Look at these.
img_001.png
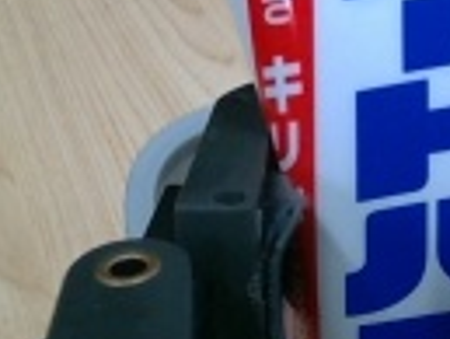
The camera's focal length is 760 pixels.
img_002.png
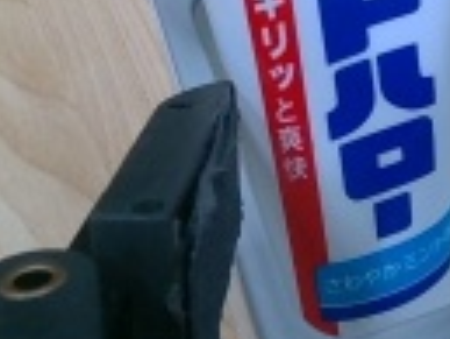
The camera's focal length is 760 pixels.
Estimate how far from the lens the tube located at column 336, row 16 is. Around 0.114 metres
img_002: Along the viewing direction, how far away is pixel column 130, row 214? Around 0.072 metres
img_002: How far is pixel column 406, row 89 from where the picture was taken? Around 0.121 metres
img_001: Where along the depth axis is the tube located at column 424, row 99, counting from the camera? Around 0.074 metres
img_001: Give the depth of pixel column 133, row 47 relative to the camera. Around 0.327 metres
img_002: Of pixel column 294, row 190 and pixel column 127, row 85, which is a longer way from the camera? Pixel column 127, row 85
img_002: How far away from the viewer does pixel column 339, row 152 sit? Around 0.125 metres
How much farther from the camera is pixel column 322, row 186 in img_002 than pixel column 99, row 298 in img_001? 0.060 metres
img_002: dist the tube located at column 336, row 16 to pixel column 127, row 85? Around 0.166 metres
